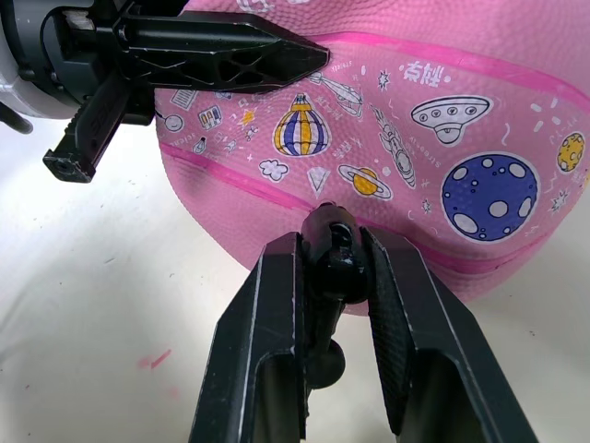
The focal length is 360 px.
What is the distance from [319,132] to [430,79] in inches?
1.84

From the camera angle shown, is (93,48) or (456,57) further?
(93,48)

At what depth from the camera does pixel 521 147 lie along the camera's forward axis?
3.55 inches

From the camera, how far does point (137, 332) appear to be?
0.785 ft

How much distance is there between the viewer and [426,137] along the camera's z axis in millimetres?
102

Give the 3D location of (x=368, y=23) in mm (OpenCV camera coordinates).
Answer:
(24, -63, 115)

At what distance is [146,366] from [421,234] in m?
0.195

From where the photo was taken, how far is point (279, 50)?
12.7cm

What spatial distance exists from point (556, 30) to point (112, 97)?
0.464ft

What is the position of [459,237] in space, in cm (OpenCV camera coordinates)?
(4.8, 0.6, 10.4)

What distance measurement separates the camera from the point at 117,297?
0.853 ft

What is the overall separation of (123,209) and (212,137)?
0.640 ft

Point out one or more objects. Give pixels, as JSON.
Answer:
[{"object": "black needle fitting", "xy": [335, 255]}]

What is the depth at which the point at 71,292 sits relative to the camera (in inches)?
10.89

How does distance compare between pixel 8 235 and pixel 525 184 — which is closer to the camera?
pixel 525 184

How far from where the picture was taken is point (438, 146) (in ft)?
0.328

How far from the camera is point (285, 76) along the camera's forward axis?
0.135 metres

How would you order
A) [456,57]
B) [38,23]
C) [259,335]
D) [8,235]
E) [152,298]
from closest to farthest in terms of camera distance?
[259,335], [456,57], [38,23], [152,298], [8,235]
